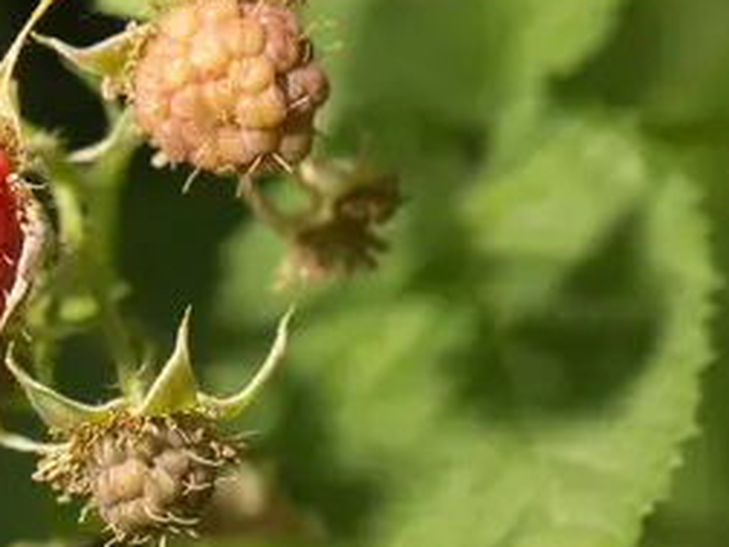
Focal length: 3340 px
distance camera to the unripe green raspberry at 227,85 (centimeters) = 24
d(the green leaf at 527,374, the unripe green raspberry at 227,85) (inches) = 2
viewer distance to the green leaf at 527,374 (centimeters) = 28
